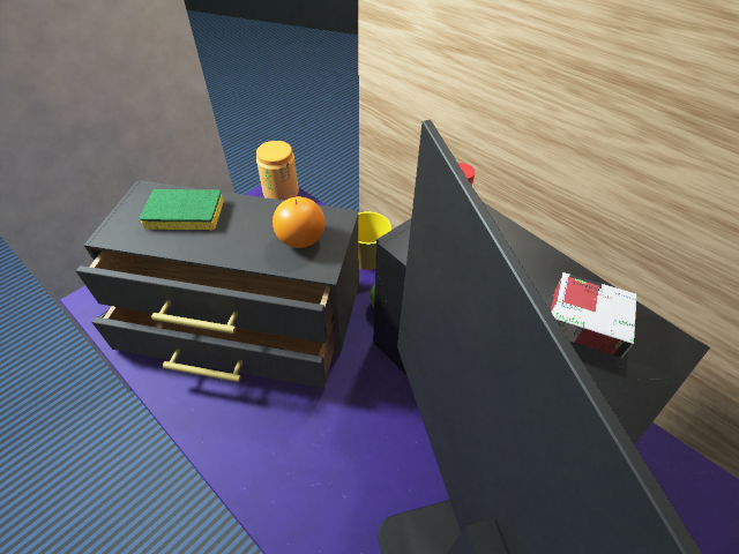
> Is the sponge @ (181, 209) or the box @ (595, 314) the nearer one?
Should be the box.
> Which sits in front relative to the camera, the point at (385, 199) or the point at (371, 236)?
The point at (371, 236), it seems.
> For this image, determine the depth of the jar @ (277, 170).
About 40.0 inches from the camera.
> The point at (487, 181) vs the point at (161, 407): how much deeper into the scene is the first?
Around 13.5 inches, I think.
